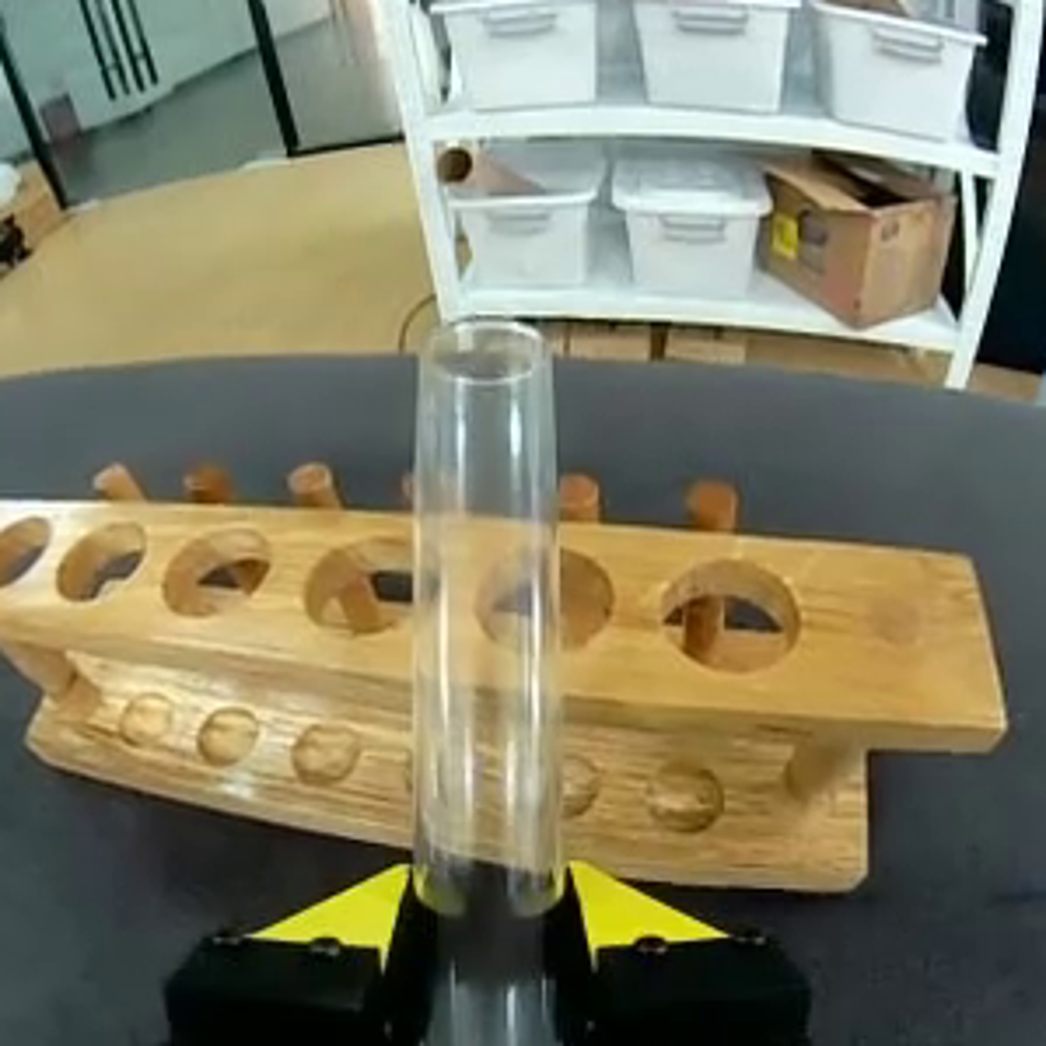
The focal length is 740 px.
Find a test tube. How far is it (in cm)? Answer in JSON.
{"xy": [484, 550], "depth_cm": 10.5}
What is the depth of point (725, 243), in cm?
126.5
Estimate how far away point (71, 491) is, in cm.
28.4
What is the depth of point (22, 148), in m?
2.739
